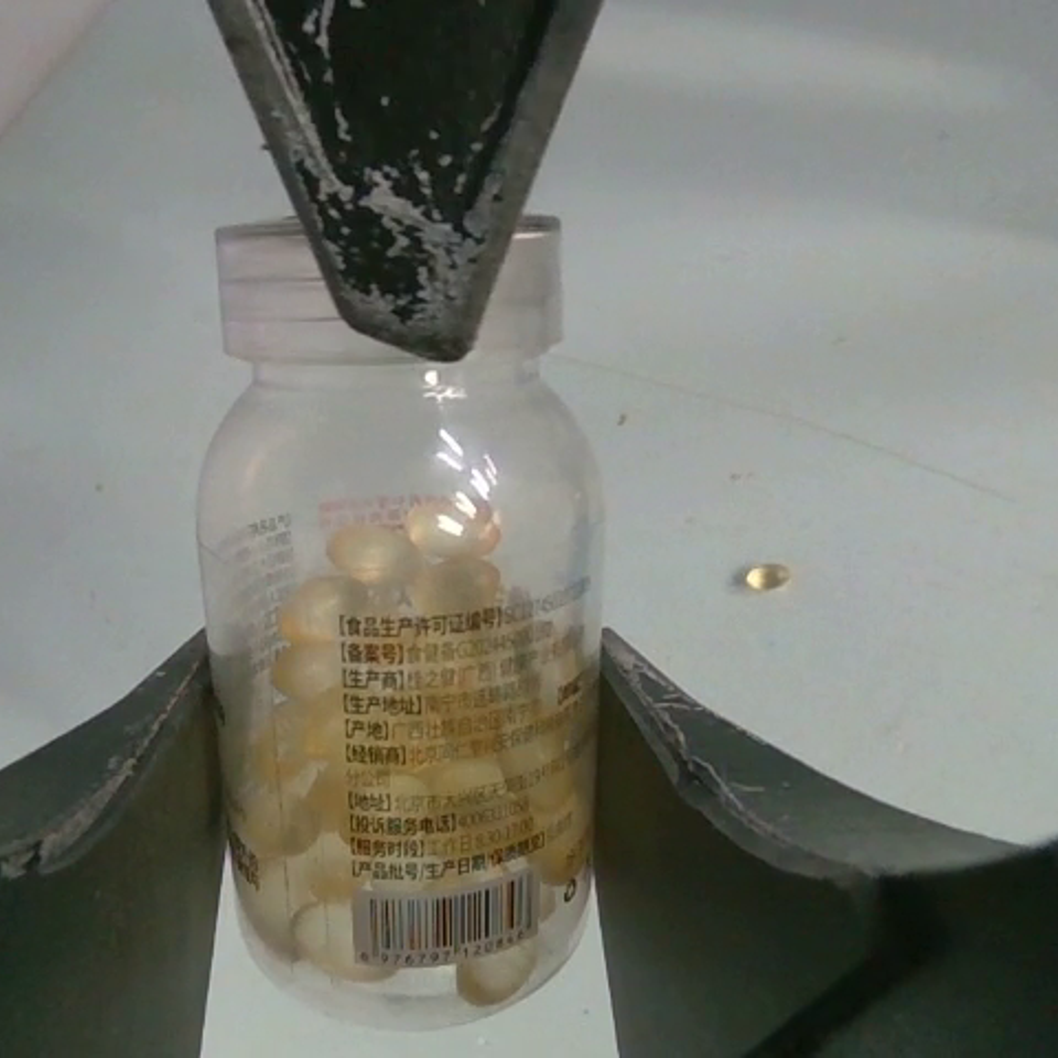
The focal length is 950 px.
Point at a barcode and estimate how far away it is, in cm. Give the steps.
Location: (413, 931)
Endpoints: (356, 933), (535, 911)
Size in pixels = √((535 - 356)² + (933 - 911)²) = 180 px
Actual size ≈ 2.1 cm
Depth = focal length × actual size / size in pixels = 950 × 2.1 / 180 = 11.1 cm
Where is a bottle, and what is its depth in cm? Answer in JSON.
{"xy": [400, 508], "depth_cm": 10.2}
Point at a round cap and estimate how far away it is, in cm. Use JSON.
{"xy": [283, 325], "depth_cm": 10.3}
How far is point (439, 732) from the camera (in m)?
0.104
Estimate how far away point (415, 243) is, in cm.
9.0
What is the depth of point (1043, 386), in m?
0.347
